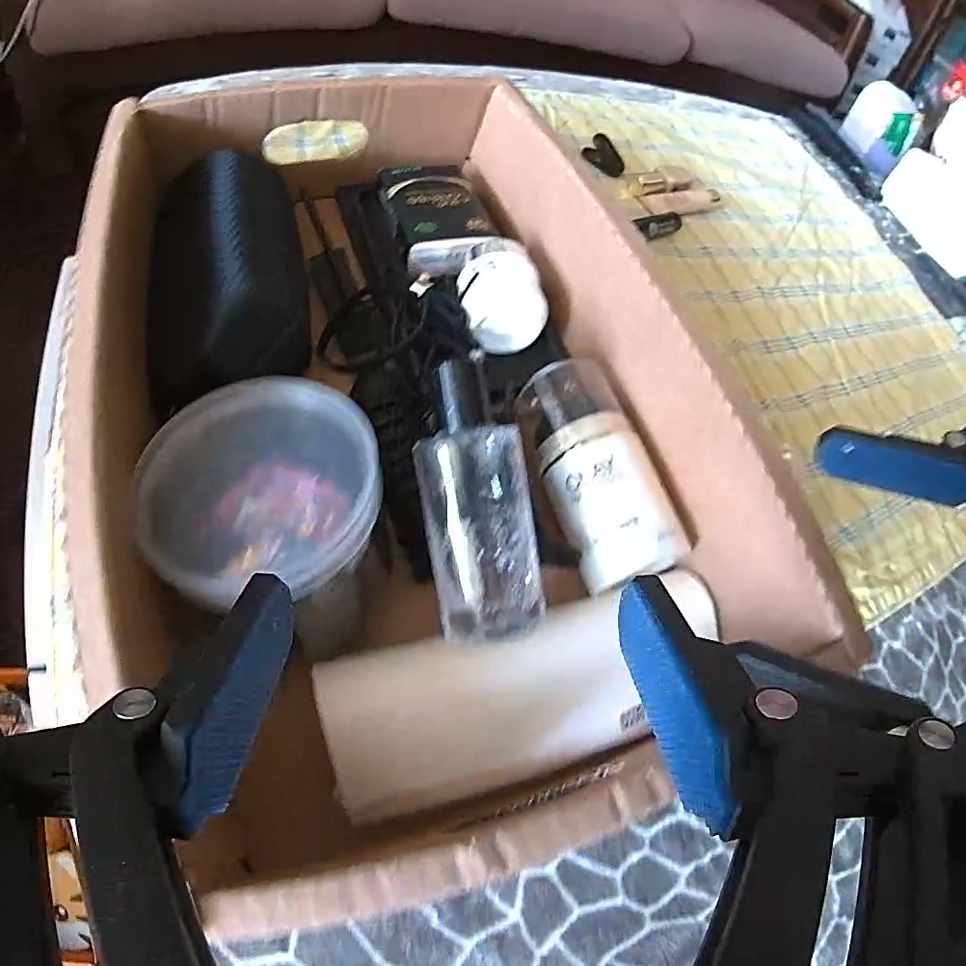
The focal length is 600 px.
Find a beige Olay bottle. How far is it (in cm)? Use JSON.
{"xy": [603, 489], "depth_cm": 22.7}
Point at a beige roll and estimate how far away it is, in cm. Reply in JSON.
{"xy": [488, 699], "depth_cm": 19.1}
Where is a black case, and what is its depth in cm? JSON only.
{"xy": [227, 276], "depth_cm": 22.3}
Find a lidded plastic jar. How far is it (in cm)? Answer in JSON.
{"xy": [259, 489], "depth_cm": 17.9}
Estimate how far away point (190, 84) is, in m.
0.421
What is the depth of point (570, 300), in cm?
28.9
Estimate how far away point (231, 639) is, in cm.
9.0
